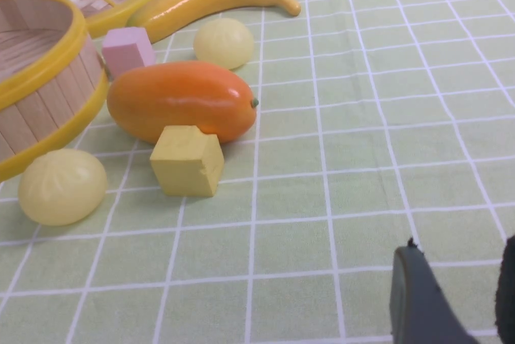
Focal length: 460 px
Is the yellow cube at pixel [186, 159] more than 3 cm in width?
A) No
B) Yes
B
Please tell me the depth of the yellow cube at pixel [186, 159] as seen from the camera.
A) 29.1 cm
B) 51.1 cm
A
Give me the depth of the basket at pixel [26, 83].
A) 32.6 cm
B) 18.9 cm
A
